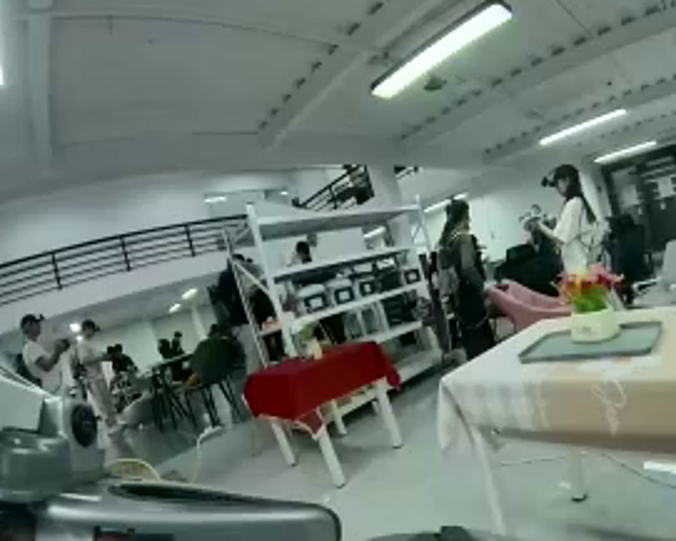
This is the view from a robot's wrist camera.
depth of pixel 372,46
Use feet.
Around 9 feet.
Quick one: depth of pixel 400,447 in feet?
Around 8 feet.
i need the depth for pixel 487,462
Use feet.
Around 3 feet.
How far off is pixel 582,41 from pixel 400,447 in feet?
Around 13 feet.
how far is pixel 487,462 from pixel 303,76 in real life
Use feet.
Around 11 feet.
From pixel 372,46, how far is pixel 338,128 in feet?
Around 6 feet.
